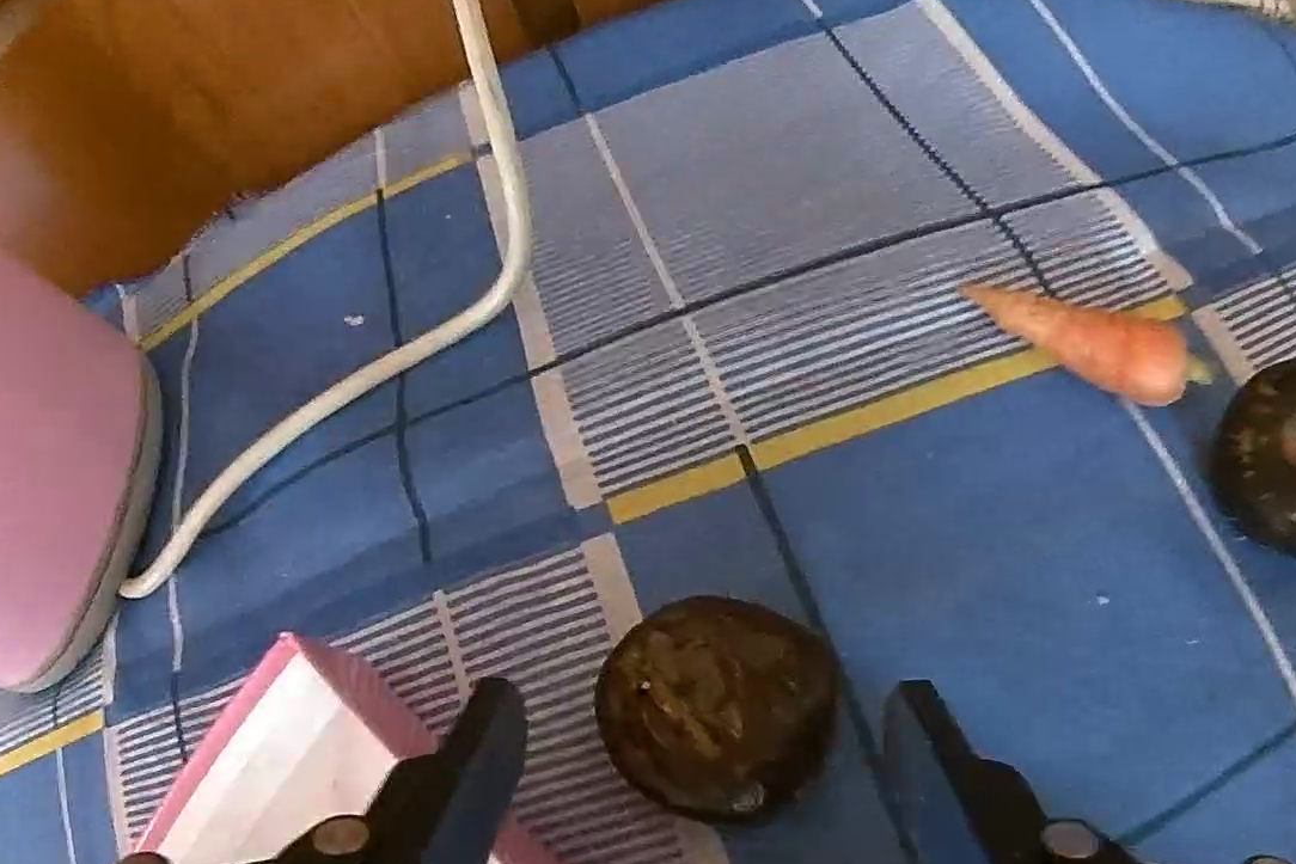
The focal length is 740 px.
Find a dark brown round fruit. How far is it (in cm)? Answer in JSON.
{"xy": [717, 708], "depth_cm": 12.3}
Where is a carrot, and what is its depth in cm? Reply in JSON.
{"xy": [1089, 345], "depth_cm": 15.3}
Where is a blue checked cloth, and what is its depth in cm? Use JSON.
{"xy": [827, 238], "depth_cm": 18.8}
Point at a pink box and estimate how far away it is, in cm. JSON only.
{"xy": [348, 675], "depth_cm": 13.5}
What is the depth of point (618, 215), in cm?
20.4
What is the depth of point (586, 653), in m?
0.150
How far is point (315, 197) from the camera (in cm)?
23.8
